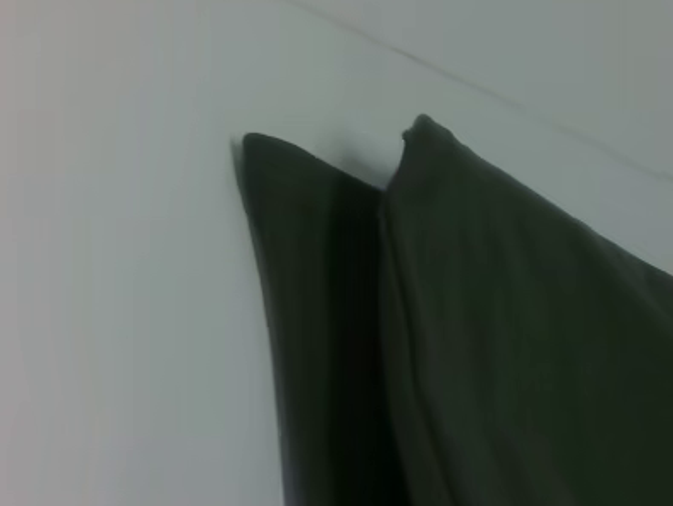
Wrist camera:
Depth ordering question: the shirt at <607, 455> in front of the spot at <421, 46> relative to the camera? yes
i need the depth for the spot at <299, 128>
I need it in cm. 30.6 cm
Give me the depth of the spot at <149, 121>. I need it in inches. 10.6 in
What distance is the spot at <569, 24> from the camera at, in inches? 18.6 in
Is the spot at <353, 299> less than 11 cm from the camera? no
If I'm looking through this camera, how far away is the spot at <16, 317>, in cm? 21.1 cm
